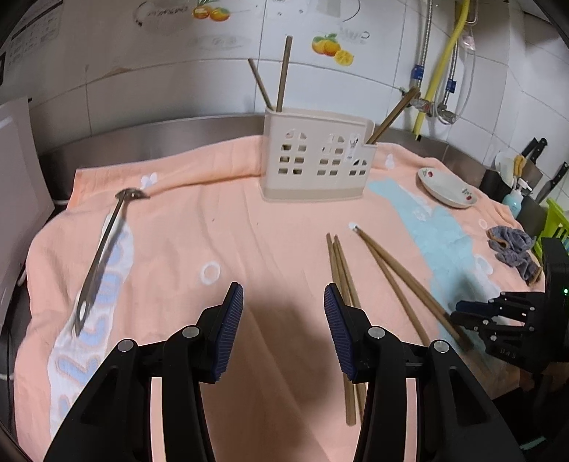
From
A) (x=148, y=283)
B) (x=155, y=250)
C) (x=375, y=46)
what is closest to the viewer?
(x=148, y=283)

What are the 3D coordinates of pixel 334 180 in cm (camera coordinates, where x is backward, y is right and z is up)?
(-36.2, 8.3, 8.3)

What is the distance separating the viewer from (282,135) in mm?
294

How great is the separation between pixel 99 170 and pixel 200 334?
0.414 m

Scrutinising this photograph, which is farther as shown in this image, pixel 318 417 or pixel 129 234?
pixel 129 234

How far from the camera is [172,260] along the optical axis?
0.784ft

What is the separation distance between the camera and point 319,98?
407 millimetres

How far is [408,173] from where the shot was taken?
53.0 cm

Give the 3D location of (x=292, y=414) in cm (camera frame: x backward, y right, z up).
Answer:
(-13.5, 0.6, -14.4)

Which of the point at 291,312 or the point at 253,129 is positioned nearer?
the point at 291,312

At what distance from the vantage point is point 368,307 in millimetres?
225

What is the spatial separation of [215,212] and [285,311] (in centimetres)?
18.1

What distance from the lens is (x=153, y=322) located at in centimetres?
17.7

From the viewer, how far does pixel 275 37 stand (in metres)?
0.298

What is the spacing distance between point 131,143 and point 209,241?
0.813ft

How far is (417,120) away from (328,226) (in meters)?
0.465

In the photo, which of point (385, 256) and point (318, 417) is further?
point (385, 256)

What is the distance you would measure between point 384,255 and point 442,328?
0.130 metres

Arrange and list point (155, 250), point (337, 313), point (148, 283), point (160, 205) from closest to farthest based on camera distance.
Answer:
1. point (337, 313)
2. point (148, 283)
3. point (155, 250)
4. point (160, 205)

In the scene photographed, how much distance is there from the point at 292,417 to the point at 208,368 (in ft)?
0.414

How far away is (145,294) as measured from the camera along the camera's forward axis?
0.198 meters

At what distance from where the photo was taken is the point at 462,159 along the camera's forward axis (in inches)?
21.26

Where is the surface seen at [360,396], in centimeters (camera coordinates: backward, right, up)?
(-14.9, 6.5, -14.2)
